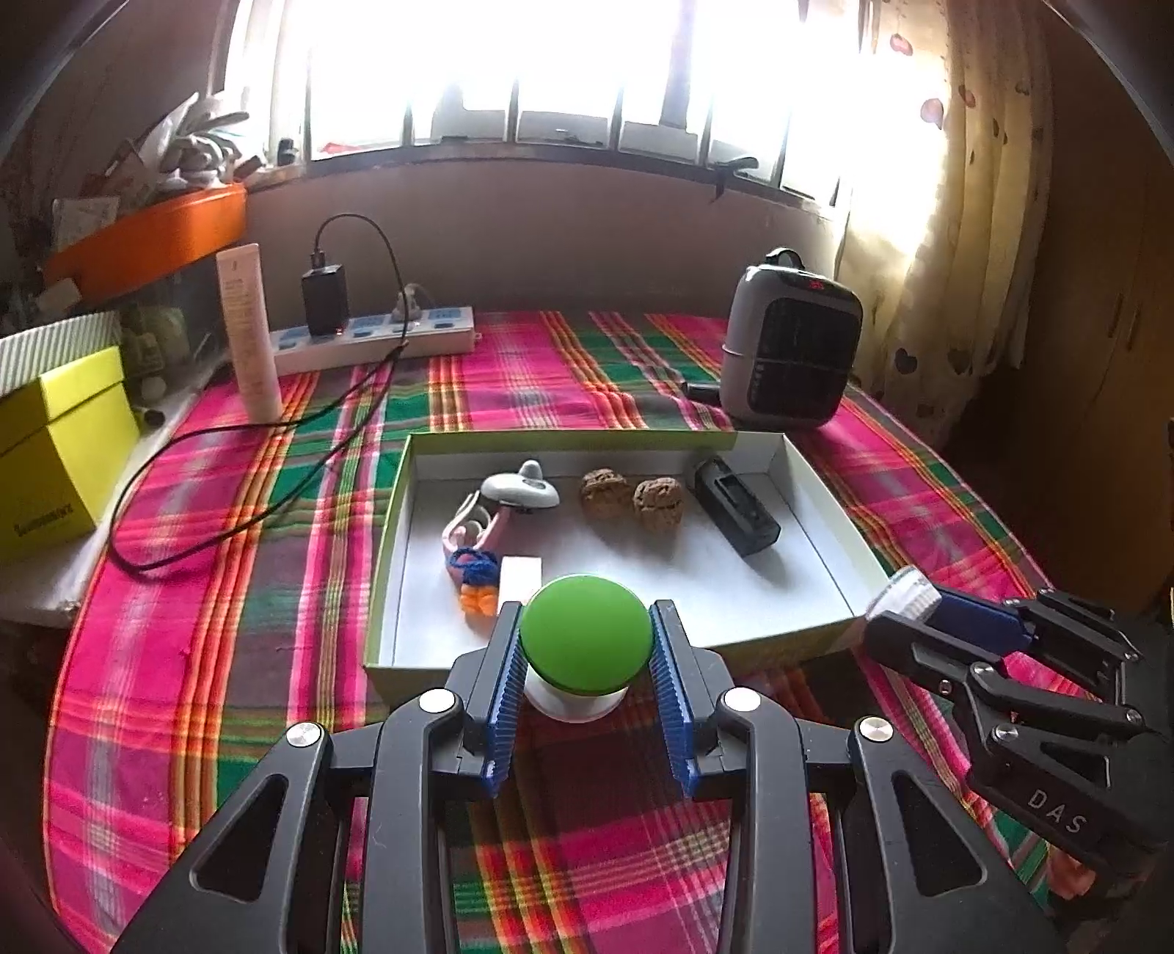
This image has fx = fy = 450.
Moving the grey fan heater away from the photo's centre by pulling: which side is the puller on, right or left?
Answer: Right.
After a horizontal flip of the picture, which one should I tell a viewer is the rightmost, the green-capped white jar or the power strip?
Answer: The power strip.
If the arm must approach the black charger from the side without crossing over the tall white tube in the image, should it come from the right or left?
Answer: Right.
If a radar at the camera scanned the scene, which of the tall white tube or the green-capped white jar would give the longer echo delay?
Answer: The tall white tube.
Say the shallow white box at pixel (822,506) is blown leftward. Does it drift toward the edge or the middle of the image?
Answer: The middle.
Suppose the planner flips the frame vertically. Which side, right or left, holds the power strip?
Answer: Left.
